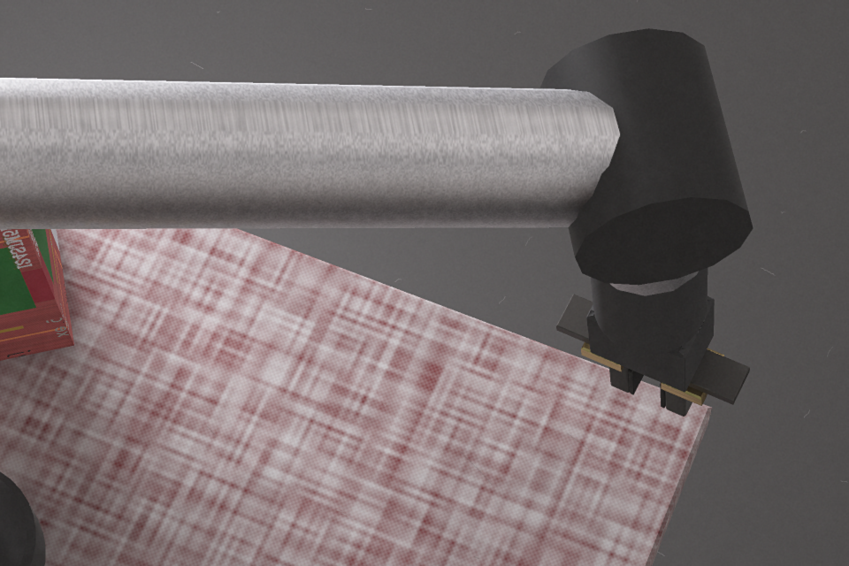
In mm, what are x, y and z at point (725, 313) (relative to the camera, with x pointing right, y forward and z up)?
(280, 1924, -28)

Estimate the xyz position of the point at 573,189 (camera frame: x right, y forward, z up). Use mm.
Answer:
(56, 780, 35)

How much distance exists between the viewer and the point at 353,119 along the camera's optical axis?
2.465 ft

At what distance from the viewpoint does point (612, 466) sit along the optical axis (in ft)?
3.61

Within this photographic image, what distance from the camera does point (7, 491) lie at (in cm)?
106.5

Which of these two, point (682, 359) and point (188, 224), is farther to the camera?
point (682, 359)

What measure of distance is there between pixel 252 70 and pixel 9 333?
3.200ft

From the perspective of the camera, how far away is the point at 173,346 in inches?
44.81

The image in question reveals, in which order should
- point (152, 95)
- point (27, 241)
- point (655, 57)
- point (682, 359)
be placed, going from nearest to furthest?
point (152, 95) → point (655, 57) → point (682, 359) → point (27, 241)

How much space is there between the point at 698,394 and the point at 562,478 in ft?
0.48

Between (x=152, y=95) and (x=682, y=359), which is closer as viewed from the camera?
(x=152, y=95)

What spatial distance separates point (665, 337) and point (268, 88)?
0.805 feet

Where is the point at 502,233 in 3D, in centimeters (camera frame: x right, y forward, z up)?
(7.5, 196.7, 4.8)

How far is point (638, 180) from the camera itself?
0.77 m

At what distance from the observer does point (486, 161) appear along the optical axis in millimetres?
765

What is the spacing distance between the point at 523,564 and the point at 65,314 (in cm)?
28.3

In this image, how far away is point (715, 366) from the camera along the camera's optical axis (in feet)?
3.19

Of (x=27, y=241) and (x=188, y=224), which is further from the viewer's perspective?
(x=27, y=241)

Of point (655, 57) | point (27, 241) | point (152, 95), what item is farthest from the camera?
point (27, 241)

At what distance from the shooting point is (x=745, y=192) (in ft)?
6.50

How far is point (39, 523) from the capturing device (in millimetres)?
1088

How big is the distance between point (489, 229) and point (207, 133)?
1246 mm

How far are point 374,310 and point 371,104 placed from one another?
0.40 meters
